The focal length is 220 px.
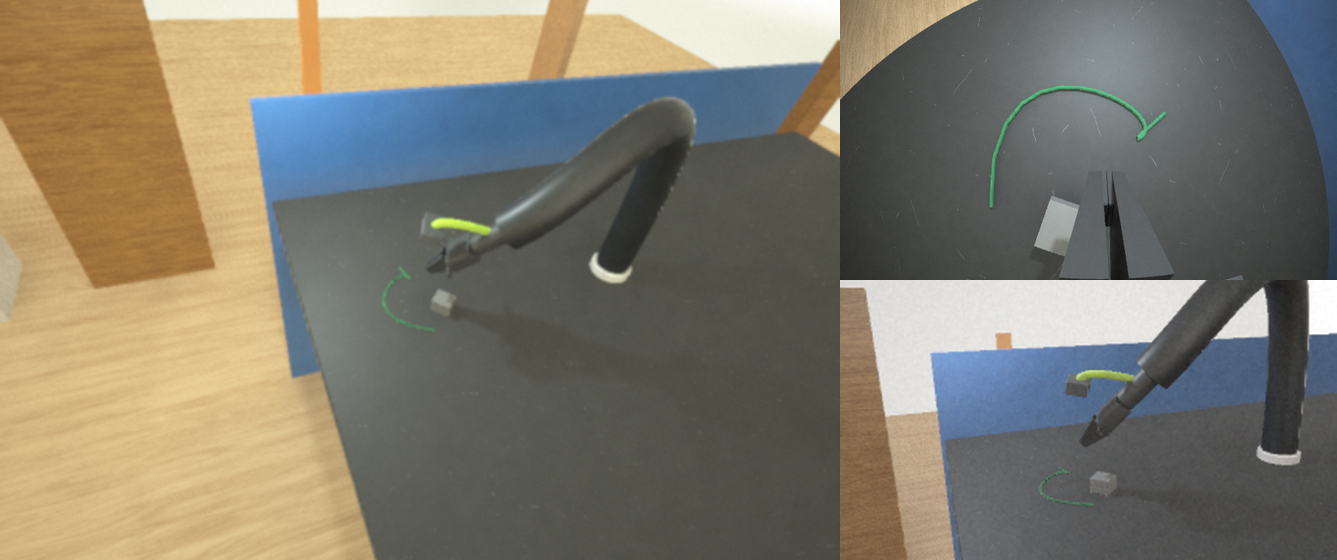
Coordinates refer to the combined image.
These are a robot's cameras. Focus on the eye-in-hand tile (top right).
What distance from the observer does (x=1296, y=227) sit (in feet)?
0.698

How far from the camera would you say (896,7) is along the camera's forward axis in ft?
3.507

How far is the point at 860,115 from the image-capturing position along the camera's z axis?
163 mm

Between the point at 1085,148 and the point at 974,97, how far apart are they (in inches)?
4.66

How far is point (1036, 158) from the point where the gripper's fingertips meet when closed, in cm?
9.8

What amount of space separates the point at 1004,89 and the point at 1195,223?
23.2 cm

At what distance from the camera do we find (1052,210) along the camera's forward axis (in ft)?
0.506

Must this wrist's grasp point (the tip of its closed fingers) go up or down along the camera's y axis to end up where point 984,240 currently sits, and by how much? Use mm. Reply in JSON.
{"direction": "down", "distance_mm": 72}

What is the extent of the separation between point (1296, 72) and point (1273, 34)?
0.093 meters

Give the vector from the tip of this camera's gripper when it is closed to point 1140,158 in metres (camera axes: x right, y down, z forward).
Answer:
(0.040, -0.003, 0.093)

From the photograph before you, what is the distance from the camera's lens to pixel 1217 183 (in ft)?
0.666

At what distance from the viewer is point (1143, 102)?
20.5cm

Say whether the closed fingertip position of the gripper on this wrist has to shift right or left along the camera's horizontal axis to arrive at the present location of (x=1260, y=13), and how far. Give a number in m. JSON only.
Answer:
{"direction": "right", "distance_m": 0.358}

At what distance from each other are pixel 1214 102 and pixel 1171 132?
72 millimetres

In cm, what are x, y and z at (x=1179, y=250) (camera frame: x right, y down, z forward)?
(9.3, 11.3, 18.8)

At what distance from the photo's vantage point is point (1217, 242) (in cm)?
19.4

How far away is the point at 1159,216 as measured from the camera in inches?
7.51

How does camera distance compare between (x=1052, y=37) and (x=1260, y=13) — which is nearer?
(x=1052, y=37)

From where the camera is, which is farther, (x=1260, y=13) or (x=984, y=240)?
(x=1260, y=13)

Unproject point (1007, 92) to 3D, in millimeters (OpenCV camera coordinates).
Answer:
(-77, -45, 191)

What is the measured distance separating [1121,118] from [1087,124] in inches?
1.30

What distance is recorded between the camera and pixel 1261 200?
0.209 m

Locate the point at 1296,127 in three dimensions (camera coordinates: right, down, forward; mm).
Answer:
(343, -21, 237)

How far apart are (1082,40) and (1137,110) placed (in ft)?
0.305

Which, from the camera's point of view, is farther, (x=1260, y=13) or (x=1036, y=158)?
(x=1260, y=13)
